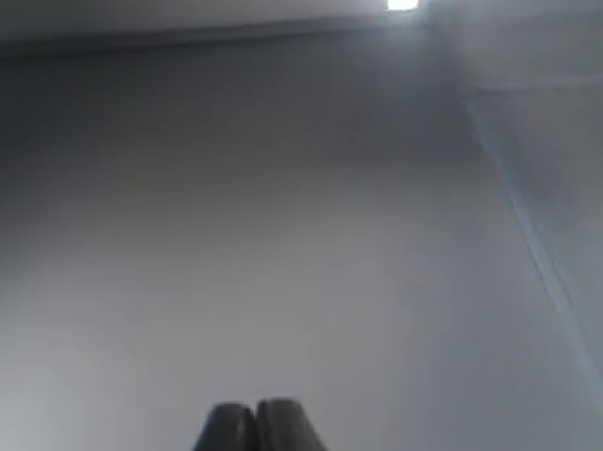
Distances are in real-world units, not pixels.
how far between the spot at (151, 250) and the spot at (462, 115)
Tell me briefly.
Estimated: 73cm.
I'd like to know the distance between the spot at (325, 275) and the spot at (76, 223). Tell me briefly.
Looks like 50cm.
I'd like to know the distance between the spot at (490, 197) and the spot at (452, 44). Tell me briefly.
I get 64cm.
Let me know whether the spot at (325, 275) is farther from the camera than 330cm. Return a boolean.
False
